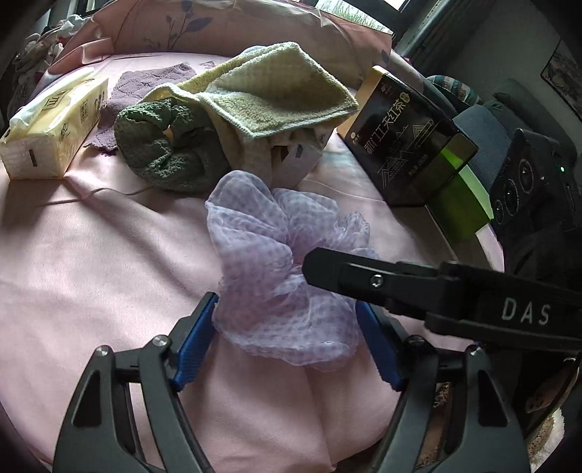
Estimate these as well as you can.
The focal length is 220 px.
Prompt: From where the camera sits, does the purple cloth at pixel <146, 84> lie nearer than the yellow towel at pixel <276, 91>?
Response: No.

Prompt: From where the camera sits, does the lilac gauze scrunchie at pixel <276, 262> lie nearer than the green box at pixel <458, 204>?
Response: Yes.

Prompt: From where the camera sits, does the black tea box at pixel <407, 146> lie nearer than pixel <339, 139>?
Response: Yes.

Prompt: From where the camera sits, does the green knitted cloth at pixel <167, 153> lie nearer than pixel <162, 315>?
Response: No.

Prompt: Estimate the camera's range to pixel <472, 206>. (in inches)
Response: The camera is 8.7 in from pixel <472, 206>.

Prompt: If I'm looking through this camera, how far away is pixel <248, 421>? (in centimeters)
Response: The depth is 8.5 cm.

